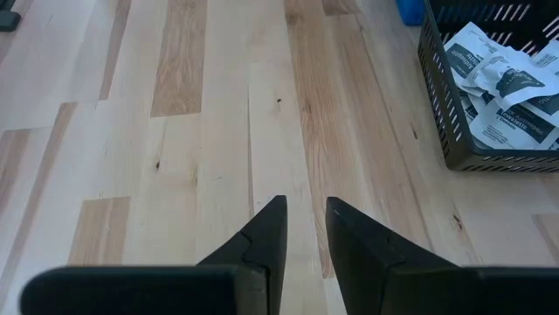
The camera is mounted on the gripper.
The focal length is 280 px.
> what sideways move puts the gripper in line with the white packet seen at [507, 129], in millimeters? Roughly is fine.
161 millimetres to the right
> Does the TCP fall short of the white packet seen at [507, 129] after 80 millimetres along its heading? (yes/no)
yes
